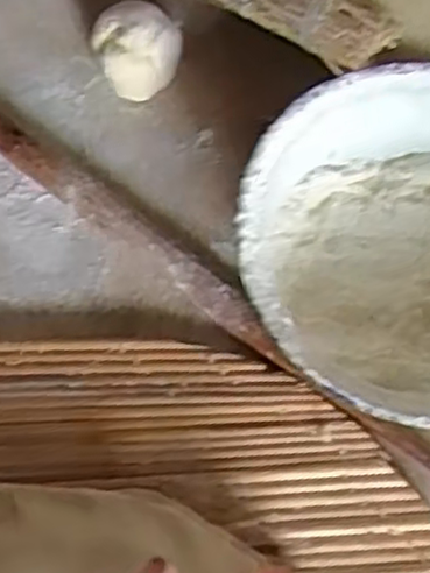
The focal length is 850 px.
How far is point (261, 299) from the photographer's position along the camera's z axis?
0.388 m

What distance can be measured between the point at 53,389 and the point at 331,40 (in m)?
0.221

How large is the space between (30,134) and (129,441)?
0.174 meters

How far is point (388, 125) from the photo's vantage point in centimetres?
44.5

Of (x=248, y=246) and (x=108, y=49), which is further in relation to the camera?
(x=108, y=49)

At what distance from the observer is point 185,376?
424 millimetres

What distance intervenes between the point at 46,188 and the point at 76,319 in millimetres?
73

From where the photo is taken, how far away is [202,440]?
1.362ft

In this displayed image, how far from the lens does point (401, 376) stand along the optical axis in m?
0.410

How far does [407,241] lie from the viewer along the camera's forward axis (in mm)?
451

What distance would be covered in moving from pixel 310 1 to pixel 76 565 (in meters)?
0.285

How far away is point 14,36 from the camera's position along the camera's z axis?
489mm

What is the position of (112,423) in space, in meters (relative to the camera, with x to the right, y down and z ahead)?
(-0.050, 0.066, 0.416)

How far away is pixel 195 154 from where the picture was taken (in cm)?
47.0

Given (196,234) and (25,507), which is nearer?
(25,507)

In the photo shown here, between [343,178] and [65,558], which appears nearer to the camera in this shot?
[65,558]

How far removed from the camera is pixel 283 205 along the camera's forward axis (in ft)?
1.445

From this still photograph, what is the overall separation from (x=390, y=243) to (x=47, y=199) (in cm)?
18.7

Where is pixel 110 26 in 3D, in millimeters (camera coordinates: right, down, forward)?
(-57, -141, 452)

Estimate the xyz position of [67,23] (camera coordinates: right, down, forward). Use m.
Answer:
(-0.087, -0.155, 0.489)

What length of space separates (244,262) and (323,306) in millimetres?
69
